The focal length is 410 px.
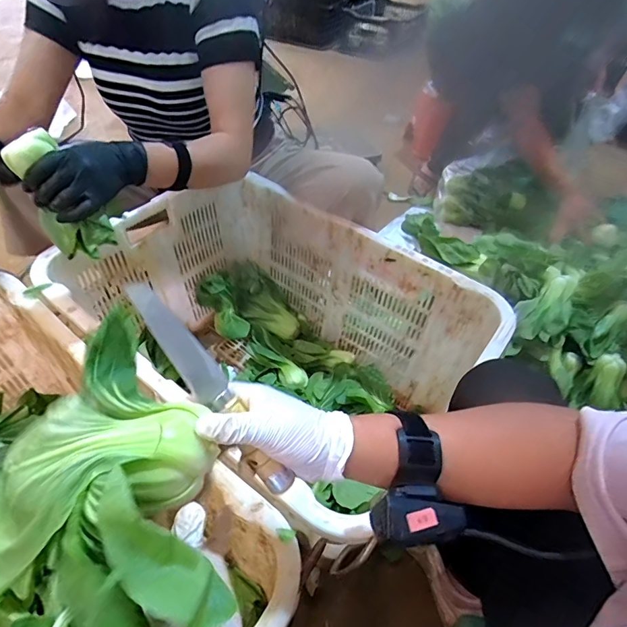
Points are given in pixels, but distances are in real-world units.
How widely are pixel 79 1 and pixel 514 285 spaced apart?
93.5 centimetres

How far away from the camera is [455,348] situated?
77.3 cm

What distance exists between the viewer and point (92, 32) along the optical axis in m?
0.678

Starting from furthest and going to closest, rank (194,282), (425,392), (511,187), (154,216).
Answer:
(511,187), (194,282), (425,392), (154,216)

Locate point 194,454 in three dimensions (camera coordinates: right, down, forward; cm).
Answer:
(-8.0, 9.5, 27.9)

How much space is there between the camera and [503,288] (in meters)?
0.908

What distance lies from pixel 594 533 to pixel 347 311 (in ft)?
2.095

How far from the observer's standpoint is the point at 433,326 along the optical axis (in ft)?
2.561

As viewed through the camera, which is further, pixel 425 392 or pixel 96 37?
pixel 425 392

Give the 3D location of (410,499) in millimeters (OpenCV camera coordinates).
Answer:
(75, 143, 318)

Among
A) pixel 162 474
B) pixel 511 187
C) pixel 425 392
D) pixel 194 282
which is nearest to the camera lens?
pixel 162 474

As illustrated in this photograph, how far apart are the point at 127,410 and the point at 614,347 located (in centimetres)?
92.3

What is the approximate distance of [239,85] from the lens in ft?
2.128

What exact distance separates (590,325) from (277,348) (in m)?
0.646

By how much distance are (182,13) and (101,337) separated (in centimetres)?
56.8

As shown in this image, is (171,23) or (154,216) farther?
(154,216)

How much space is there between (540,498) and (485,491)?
4.6 cm

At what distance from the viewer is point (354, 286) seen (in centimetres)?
85.0

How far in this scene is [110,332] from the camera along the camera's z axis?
317mm

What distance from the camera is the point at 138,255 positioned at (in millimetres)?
798

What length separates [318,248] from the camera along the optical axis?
2.815ft

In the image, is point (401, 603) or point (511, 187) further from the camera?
point (511, 187)

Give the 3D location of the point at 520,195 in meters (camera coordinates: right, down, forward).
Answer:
(0.615, -0.353, 1.236)
